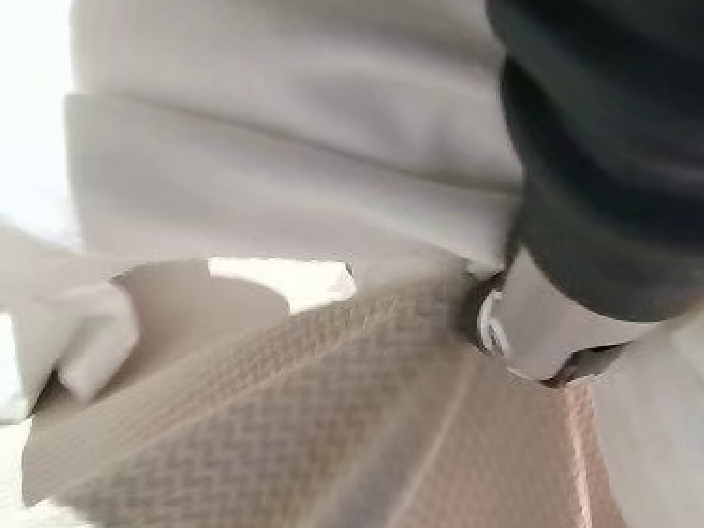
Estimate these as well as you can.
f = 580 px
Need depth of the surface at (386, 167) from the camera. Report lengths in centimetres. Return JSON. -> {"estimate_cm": 8.6}
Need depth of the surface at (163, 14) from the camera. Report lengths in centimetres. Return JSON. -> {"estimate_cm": 9.3}
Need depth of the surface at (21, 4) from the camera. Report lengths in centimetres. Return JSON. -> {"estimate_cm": 10.3}
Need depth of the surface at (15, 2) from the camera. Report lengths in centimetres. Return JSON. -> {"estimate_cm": 10.4}
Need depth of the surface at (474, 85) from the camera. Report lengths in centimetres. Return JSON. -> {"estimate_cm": 8.3}
